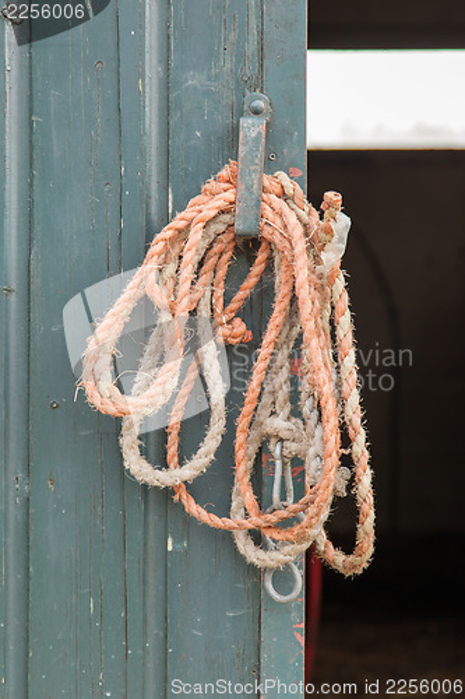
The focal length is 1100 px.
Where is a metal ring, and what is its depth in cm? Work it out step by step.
Location: (278, 594)
Endpoints: (267, 592), (300, 576)
Size in pixels = sqrt((300 - 267)^2 + (592 - 576)^2) = 37 px
Physical size: about 4.0 cm
Distance from the camera = focal length * physical size / size in pixels = 1100 * 4.0 / 37 = 118.9 cm
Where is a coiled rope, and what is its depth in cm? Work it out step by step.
Location: (267, 394)
Endpoints: (205, 185), (295, 557)
Size in pixels = sqrt((295 - 205)^2 + (557 - 185)^2) = 383 px
Physical size: about 39.8 cm
Distance from the camera = focal length * physical size / size in pixels = 1100 * 39.8 / 383 = 114.3 cm
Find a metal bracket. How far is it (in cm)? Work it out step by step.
Location: (252, 164)
Endpoints: (246, 235), (256, 92)
Size in pixels = sqrt((256 - 246)^2 + (235 - 92)^2) = 143 px
Physical size: about 14.9 cm
Distance from the camera = focal length * physical size / size in pixels = 1100 * 14.9 / 143 = 114.6 cm
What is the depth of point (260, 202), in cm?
114.0
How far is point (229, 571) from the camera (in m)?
1.224
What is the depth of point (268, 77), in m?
1.201
